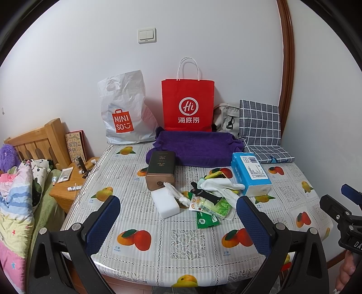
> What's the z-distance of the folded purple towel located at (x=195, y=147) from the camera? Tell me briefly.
Roughly 58.4 cm from the viewpoint.
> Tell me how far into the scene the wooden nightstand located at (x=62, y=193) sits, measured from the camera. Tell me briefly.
The depth is 54.3 cm.
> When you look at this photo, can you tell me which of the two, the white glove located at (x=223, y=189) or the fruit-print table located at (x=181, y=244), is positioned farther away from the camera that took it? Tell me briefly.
The white glove, it's more distant.
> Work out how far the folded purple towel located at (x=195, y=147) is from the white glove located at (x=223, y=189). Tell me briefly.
I'd say 28.7 cm.
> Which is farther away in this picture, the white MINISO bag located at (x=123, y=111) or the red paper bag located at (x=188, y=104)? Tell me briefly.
the red paper bag
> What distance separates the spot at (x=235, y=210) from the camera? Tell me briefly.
I'd say 33.0 cm.
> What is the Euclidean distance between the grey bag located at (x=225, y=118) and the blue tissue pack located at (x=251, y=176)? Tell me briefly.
Straight line: 35.8 cm.
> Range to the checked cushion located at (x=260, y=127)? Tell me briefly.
I'd say 56.5 cm.
